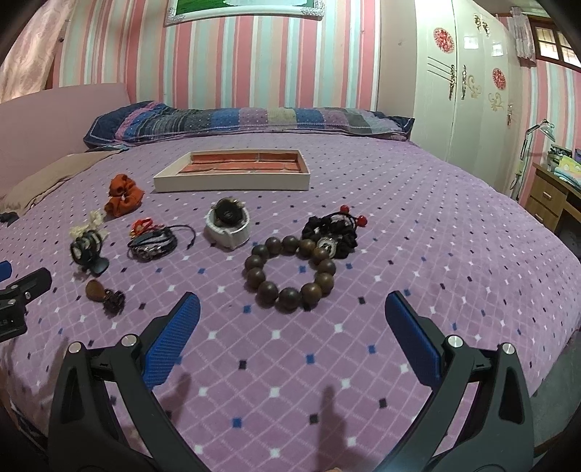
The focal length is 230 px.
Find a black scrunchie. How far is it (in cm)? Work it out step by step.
Location: (341, 230)
Edge pixels: (310, 217), (357, 245)
Size in pixels = √((357 - 310)² + (245 - 217)²) = 55 px
True size ≈ 6.9 cm
Distance = focal length × true size / size in pixels = 230 × 6.9 / 55 = 28.9 cm
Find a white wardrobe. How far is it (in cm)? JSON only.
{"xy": [422, 76], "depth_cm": 106.5}
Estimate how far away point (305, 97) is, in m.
1.658
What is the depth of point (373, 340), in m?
0.168
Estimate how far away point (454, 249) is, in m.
0.269
